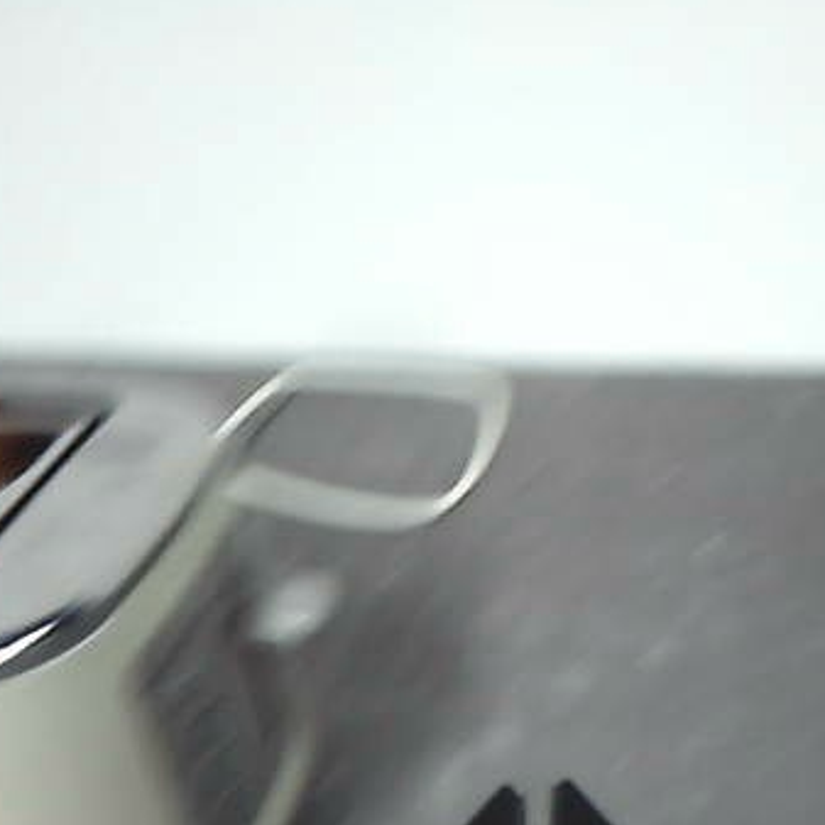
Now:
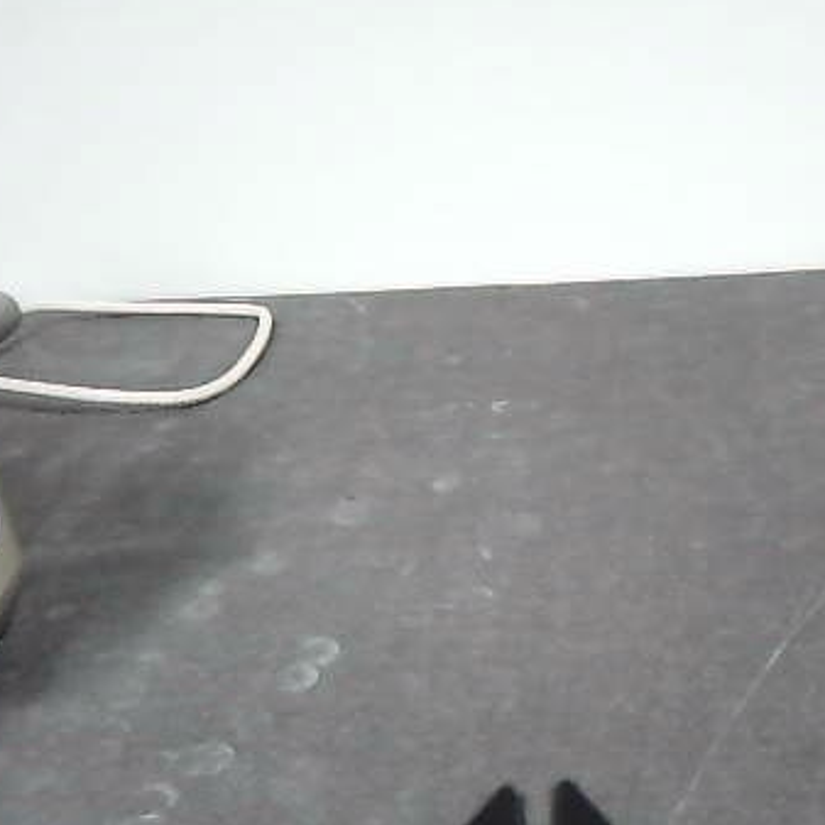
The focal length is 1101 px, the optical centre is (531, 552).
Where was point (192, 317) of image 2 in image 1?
[420, 404]
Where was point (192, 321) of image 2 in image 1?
[421, 402]
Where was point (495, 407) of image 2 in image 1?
[707, 550]
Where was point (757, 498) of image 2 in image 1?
out of view
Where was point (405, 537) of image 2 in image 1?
[624, 719]
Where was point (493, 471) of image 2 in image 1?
[704, 639]
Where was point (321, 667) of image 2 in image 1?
out of view
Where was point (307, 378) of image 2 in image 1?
[529, 491]
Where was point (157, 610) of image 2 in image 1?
[413, 789]
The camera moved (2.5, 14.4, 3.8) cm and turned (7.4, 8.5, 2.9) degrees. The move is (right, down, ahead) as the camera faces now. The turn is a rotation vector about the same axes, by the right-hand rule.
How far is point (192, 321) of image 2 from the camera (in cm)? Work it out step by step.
Same point in image 1: (421, 402)
Lens distortion: small
Without the rotation = (421, 402) rotated by (-7.4, -8.5, -2.9) degrees = (250, 553)
Shift in y = 553 - 321 = 232 px
Pixels from centre = 553 - 552 = 1 px
Depth = (focal length × move down - pixels from centre × move ahead) / shift = (1101 × 14.4 - 1 × 3.8) / 232 = (15854.4 - 3.8) / 232 = 15850.6 / 232 = 68.3 cm
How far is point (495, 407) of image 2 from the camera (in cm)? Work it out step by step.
Same point in image 1: (707, 550)
Lens distortion: small
Without the rotation = (707, 550) rotated by (-7.4, -8.5, -2.9) degrees = (546, 688)
Shift in y = 688 - 407 = 281 px
Pixels from centre = 688 - 552 = 136 px
Depth = (focal length × move down - pixels from centre × move ahead) / shift = (1101 × 14.4 - 136 × 3.8) / 281 = (15854.4 - 516.8) / 281 = 15337.6 / 281 = 54.6 cm
